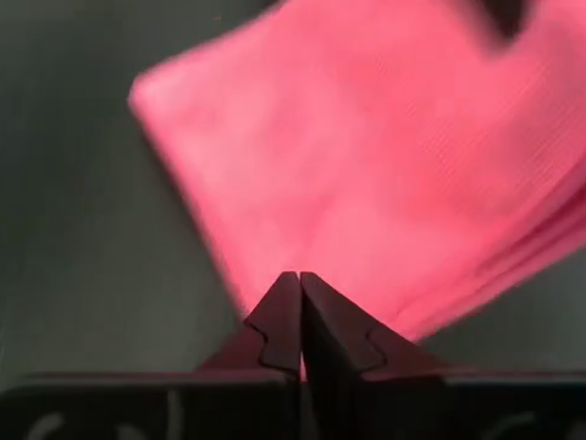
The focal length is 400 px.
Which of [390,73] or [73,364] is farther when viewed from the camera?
[390,73]

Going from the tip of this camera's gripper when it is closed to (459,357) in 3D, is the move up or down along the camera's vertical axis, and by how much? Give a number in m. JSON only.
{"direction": "down", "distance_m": 0.031}

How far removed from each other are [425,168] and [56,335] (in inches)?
6.02

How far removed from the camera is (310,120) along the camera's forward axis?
0.547ft

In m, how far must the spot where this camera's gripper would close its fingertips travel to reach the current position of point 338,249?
0.046

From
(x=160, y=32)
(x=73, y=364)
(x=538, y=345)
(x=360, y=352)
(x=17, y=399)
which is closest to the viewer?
(x=17, y=399)

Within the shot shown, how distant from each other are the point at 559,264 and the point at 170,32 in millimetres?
213

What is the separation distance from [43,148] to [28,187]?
1.9cm

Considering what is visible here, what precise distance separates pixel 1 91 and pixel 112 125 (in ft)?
0.182

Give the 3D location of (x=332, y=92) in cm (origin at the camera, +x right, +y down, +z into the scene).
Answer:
(1.7, -5.4, 17.1)

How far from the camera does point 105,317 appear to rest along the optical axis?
13.7 cm

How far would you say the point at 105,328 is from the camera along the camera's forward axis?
13.5 cm

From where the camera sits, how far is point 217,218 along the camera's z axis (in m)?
0.152

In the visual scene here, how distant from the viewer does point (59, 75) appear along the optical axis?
17.9cm

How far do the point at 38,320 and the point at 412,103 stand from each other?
16.9cm

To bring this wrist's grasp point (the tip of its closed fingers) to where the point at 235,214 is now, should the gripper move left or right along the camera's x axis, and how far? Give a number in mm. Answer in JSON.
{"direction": "left", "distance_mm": 25}

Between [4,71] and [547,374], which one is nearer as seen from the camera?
[547,374]

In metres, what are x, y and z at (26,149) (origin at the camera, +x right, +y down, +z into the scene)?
(-0.114, -0.030, 0.160)

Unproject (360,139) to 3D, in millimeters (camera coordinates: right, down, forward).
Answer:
(28, -33, 166)

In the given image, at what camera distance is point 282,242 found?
0.151m

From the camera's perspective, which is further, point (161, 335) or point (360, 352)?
point (161, 335)

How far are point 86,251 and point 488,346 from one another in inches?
6.23

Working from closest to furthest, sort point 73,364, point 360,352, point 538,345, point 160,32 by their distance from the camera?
point 360,352
point 73,364
point 538,345
point 160,32

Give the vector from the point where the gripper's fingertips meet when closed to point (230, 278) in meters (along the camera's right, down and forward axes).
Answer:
(-0.026, 0.002, 0.038)

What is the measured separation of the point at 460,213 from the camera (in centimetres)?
16.1

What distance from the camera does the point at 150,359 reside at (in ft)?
0.437

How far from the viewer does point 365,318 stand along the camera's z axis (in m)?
0.078
